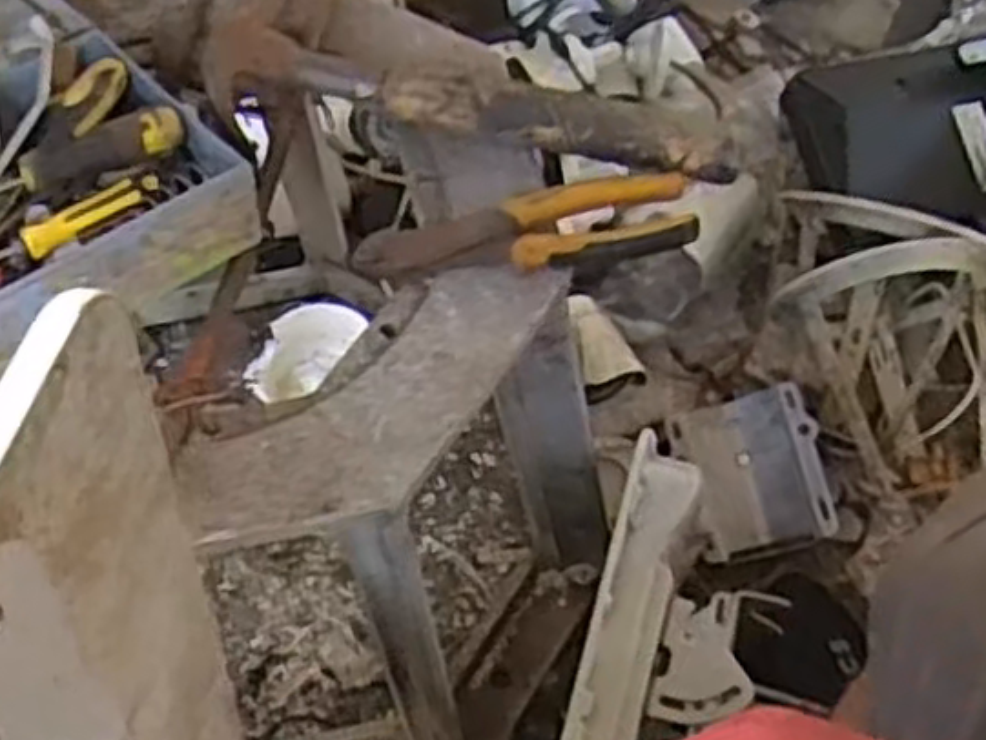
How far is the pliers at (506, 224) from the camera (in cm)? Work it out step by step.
Opposite edges: (355, 249), (689, 187)
True size parallel to the image plane ≈ 17.9 cm
Size in the image = √((689 − 355)² + (249 − 187)²) = 340 px
Focal length ≈ 1220 px
Depth = focal length × true size ÷ size in the image = 1220 × 17.9 ÷ 340 = 64.2 cm
